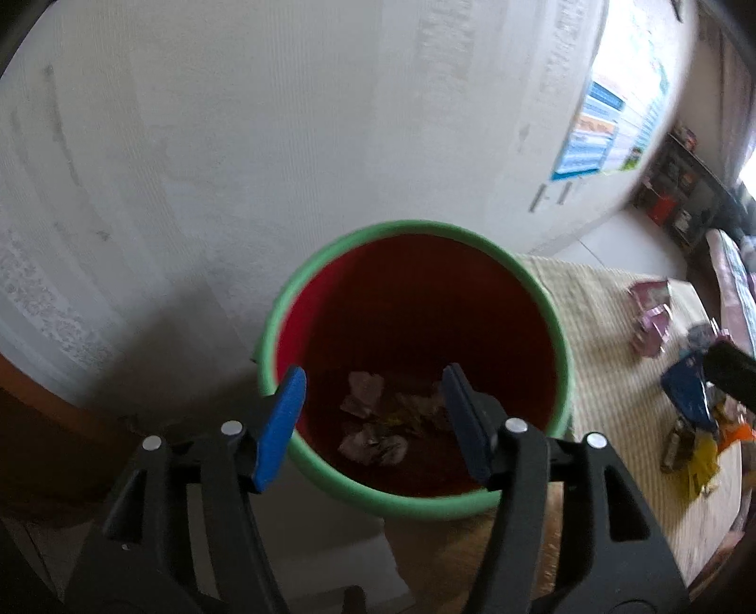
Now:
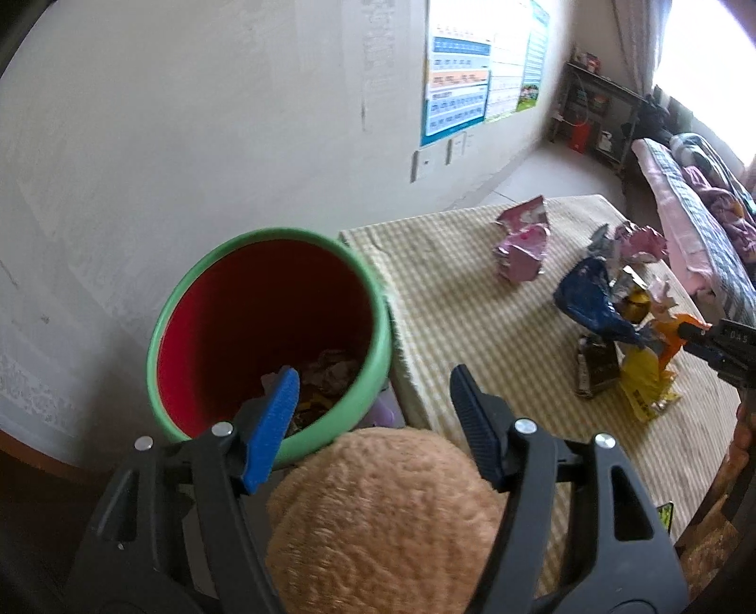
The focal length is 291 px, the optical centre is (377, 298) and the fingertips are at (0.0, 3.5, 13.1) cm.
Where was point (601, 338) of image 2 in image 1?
[691, 425]
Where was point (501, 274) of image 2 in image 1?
[632, 344]
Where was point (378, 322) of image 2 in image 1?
[567, 371]
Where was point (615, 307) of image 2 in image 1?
[707, 405]
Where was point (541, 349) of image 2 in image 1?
[648, 421]
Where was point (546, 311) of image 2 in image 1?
[655, 389]
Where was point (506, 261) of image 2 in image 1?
[640, 334]
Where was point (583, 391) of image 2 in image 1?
[667, 466]
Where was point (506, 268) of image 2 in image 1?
[639, 340]
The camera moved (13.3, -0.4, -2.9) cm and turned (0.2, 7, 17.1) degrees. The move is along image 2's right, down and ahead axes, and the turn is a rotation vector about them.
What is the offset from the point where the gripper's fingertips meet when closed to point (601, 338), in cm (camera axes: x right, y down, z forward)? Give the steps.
Match in image 1: (691, 425)
Lens distortion: too large to triangulate
Depth by eye ≈ 21.0 cm
Right of the camera ≈ 20.9 cm
Down from the camera ≈ 3.8 cm
Offset = (right, down, depth) - fingertips = (20.9, 3.8, 21.0) - (0.0, 3.5, 13.1) = (20.9, 0.3, 7.9) cm
If I closed now, would that point be between the fingertips? no
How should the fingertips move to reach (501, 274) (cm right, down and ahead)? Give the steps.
Match in image 1: (632, 344)
Lens distortion: too large to triangulate
Depth by eye ≈ 30.9 cm
Right of the camera ≈ 14.0 cm
Down from the camera ≈ -2.7 cm
Offset = (right, down, depth) - fingertips = (14.0, -2.7, 30.9) - (0.0, 3.5, 13.1) = (14.0, -6.2, 17.8) cm
If I closed now, would that point be between the fingertips? no
